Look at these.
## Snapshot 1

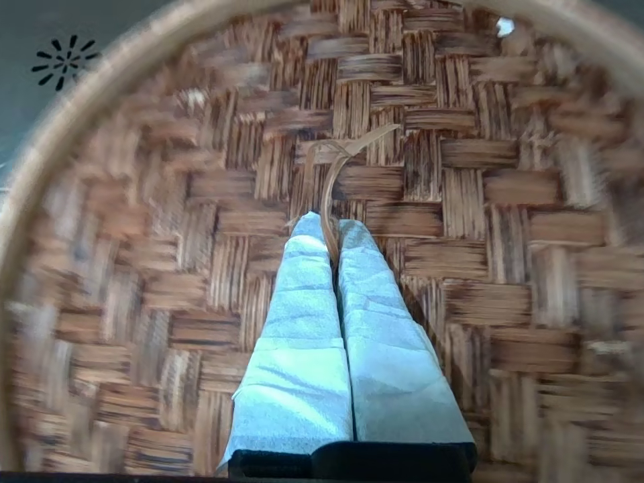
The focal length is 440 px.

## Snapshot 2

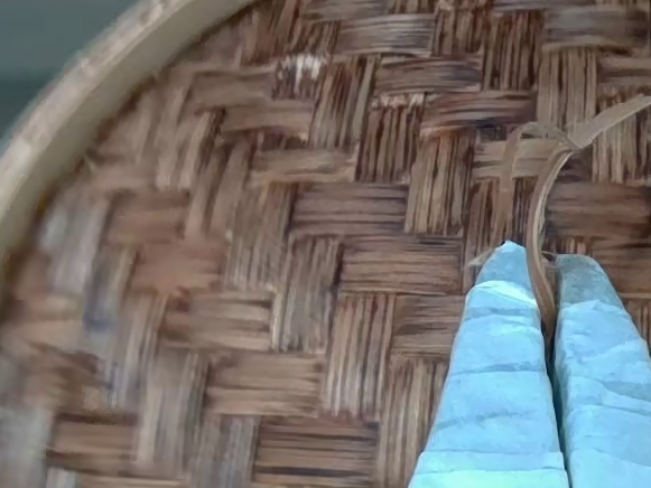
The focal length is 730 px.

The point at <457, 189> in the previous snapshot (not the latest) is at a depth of 0.171 meters.
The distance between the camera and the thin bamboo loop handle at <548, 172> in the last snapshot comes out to 0.175 meters.
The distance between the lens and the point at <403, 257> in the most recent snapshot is 0.176 meters.
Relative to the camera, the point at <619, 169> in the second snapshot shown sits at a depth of 0.171 meters.
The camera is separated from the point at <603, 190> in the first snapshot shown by 0.167 meters.
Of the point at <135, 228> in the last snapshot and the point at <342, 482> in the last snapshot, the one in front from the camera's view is the point at <342, 482> in the last snapshot.
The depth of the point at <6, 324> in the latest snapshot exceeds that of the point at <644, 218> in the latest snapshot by 0.037 meters.
